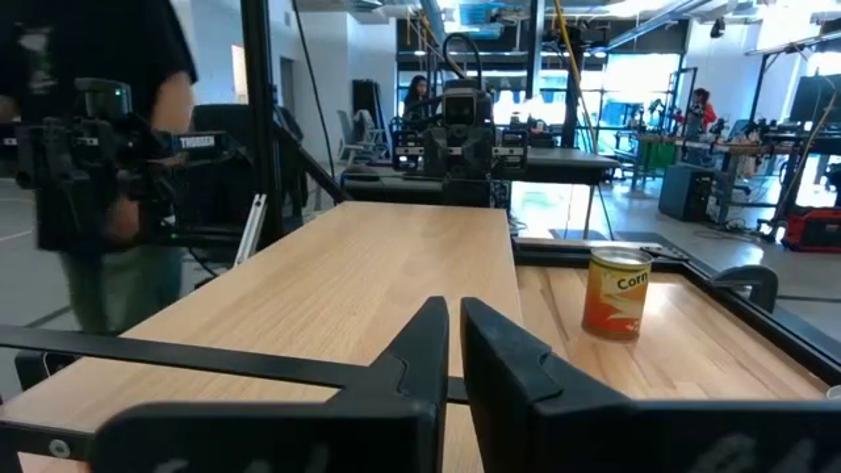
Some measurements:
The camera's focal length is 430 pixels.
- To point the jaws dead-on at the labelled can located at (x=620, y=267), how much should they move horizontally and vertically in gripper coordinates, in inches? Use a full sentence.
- The gripper should go 8.5 inches to the right and 5.6 inches down.
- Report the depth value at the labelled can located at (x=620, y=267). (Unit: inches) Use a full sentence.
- The depth at the labelled can located at (x=620, y=267) is 18.8 inches.
